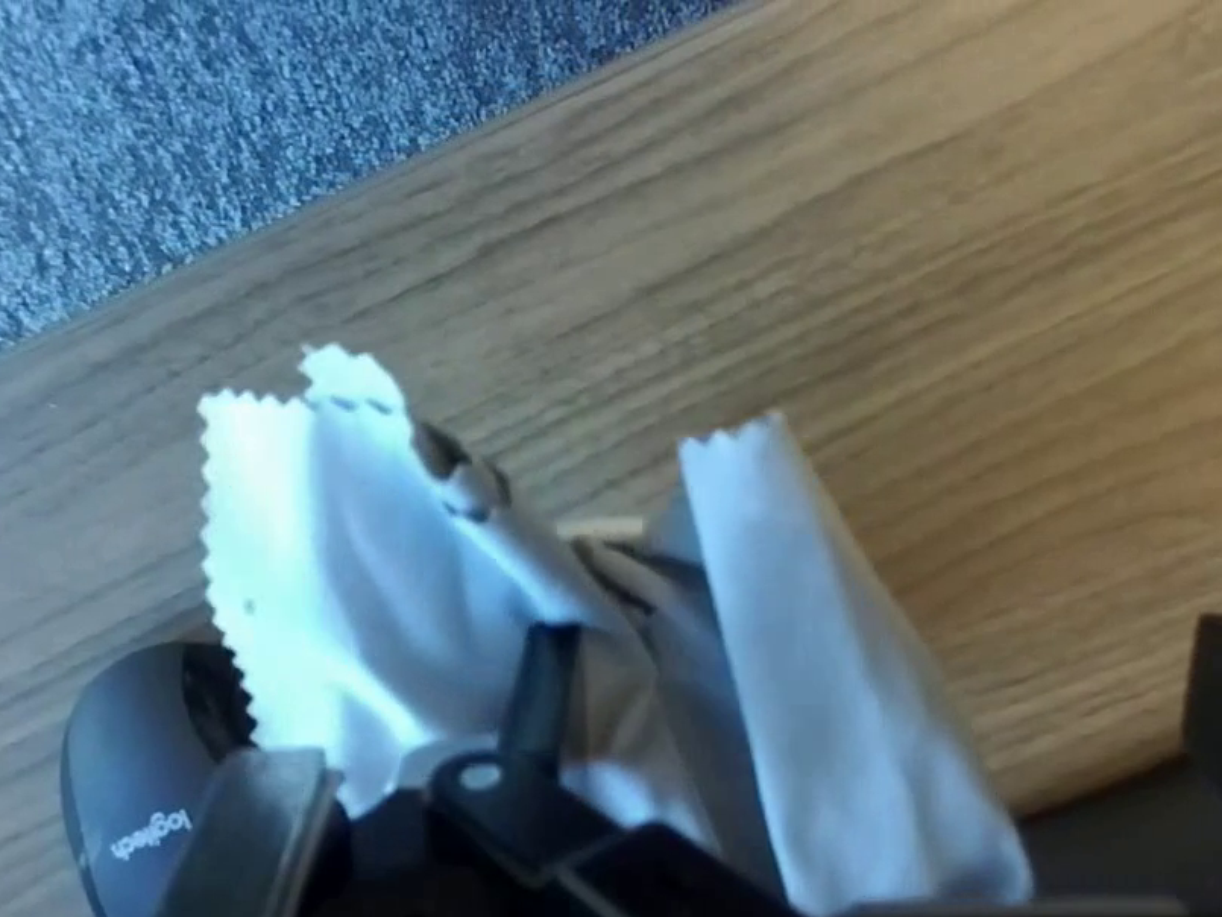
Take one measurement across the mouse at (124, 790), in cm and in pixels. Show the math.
Physical size ≈ 5.6 cm
Opposite edges: (79, 872), (207, 644)
Apparent size = √((207 − 79)² + (872 − 644)²) = 261 px
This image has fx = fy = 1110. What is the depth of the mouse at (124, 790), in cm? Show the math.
Depth = focal length × physical size ÷ apparent size = 1110 × 5.6 ÷ 261 = 23.8 cm
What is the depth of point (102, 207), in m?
0.967
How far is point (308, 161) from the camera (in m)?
0.958
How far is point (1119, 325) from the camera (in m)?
0.241
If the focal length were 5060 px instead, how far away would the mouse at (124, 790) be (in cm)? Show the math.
Depth = focal length × physical size ÷ apparent size = 5060 × 5.6 ÷ 261 = 108.6 cm
